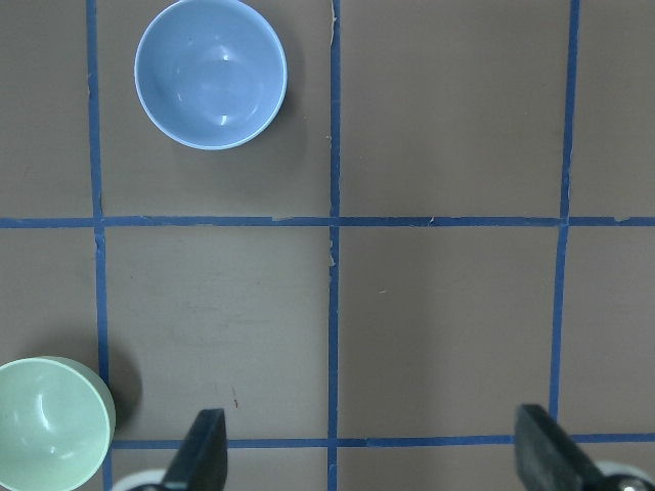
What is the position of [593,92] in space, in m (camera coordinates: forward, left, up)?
(0.485, -0.269, 0.159)

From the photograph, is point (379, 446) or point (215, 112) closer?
point (215, 112)

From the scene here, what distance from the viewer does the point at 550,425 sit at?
129 mm

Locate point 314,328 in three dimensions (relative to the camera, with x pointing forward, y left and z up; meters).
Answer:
(0.499, 0.016, -0.086)

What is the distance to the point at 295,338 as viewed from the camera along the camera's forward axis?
50.0 centimetres

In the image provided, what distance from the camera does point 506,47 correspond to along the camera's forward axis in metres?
0.479

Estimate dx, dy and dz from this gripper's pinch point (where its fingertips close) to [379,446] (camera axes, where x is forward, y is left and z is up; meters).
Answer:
(0.352, -0.040, -0.158)

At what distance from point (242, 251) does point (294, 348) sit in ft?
0.381

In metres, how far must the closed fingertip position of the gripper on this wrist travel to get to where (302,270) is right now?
0.337

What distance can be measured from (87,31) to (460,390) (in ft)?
1.736

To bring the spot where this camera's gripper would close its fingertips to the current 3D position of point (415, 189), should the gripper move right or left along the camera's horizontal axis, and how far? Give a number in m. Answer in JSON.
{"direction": "right", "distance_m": 0.075}

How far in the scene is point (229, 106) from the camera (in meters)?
0.469

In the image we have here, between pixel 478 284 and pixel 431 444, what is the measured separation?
0.594ft

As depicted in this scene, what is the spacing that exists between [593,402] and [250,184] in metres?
0.437

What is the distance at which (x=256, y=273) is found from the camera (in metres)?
0.492

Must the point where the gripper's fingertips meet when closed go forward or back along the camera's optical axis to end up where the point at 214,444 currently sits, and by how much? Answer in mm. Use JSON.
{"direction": "back", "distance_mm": 29}

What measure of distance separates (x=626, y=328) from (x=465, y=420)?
200 millimetres

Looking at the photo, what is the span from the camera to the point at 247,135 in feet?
1.426

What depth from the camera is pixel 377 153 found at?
485mm

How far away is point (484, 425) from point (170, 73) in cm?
48.5

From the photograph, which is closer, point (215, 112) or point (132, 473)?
point (215, 112)

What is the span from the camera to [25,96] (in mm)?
470

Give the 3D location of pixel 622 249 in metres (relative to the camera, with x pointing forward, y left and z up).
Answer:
(0.501, -0.310, -0.002)

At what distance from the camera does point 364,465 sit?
515mm
